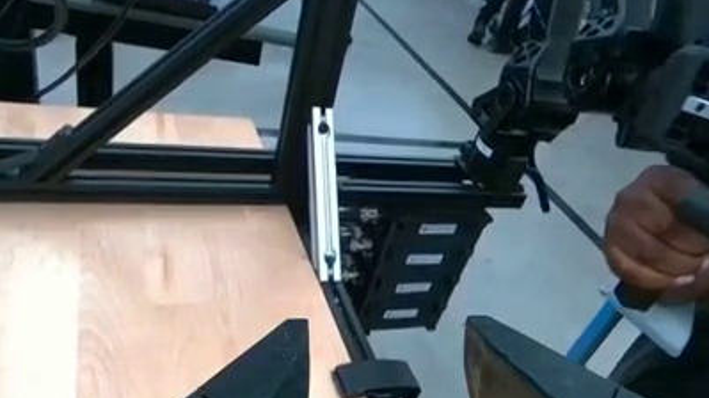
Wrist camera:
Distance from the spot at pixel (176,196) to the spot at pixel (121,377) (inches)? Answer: 7.9 in
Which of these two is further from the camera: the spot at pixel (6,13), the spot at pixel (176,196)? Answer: the spot at pixel (6,13)
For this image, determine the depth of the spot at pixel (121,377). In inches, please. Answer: 13.9 in
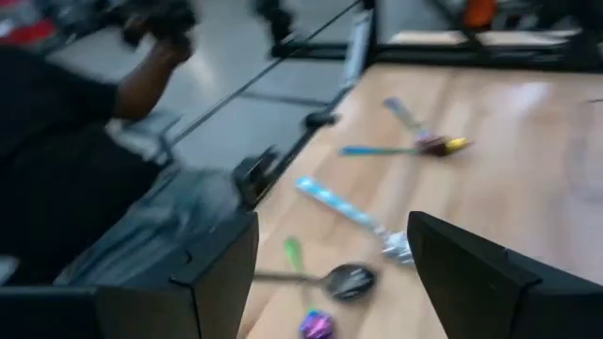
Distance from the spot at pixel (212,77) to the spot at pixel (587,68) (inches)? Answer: 113.8 in
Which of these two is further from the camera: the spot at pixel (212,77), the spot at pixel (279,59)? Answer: the spot at pixel (212,77)
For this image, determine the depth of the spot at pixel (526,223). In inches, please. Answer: 12.5 in
